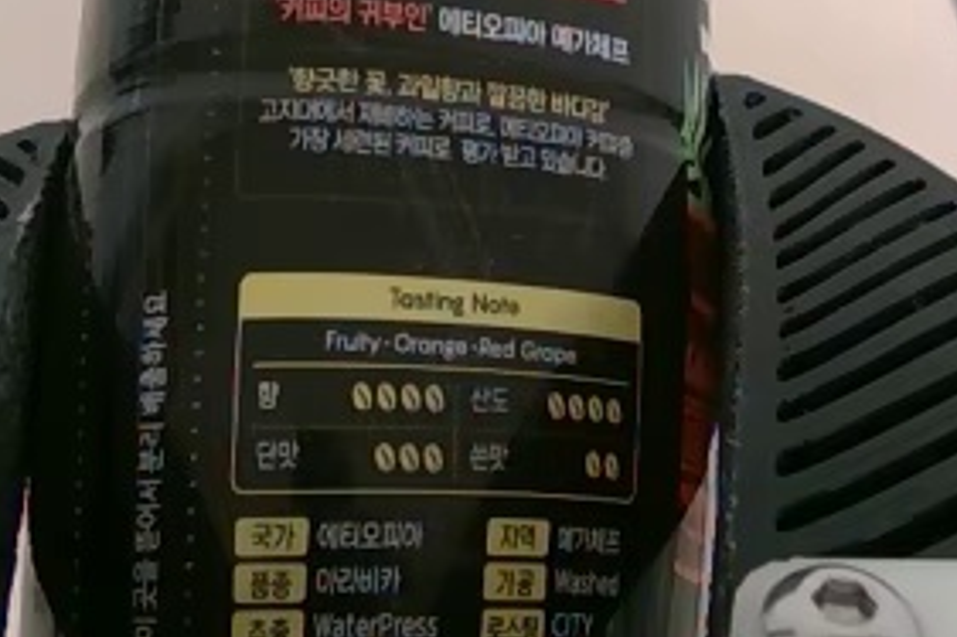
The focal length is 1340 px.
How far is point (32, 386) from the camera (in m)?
0.104
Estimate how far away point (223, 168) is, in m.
0.098
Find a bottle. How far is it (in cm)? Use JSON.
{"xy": [376, 424], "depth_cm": 9.4}
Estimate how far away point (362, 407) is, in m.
0.094
